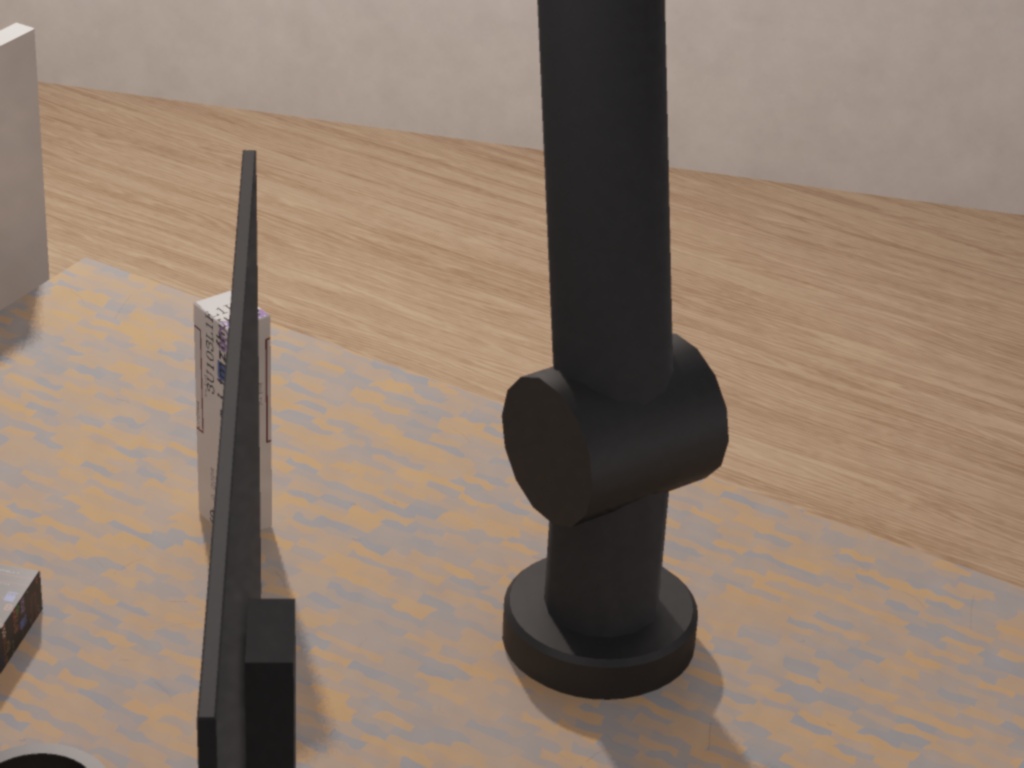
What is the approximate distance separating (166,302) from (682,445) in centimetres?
65.8

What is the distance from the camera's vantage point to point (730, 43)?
3.878m

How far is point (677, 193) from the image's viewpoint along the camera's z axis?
3932mm

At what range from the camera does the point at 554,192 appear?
158.9 cm

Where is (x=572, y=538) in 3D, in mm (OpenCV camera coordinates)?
(41, 104, 1688)

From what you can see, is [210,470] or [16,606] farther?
[210,470]

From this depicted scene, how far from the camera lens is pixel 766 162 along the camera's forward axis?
396.8cm

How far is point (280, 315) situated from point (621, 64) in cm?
206.2

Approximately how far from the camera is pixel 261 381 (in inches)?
70.98

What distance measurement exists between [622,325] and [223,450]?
478 millimetres

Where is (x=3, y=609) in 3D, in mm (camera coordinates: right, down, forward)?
(-348, 155, 1719)

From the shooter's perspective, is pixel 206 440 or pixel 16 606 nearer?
pixel 16 606

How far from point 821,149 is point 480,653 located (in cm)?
230.7

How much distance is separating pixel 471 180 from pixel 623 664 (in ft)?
7.545

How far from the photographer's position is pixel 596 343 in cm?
161.2

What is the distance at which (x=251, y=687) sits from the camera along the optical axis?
4.254 ft

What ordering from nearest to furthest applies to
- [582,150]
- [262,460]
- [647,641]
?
[582,150]
[647,641]
[262,460]

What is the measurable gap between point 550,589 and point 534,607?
0.025 m

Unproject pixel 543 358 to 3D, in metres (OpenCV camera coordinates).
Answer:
(0.044, -0.035, 3.488)

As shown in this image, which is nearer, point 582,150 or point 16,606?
point 582,150

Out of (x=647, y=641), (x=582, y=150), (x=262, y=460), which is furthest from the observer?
(x=262, y=460)

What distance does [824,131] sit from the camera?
3.920m

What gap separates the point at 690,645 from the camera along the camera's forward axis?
5.704 feet
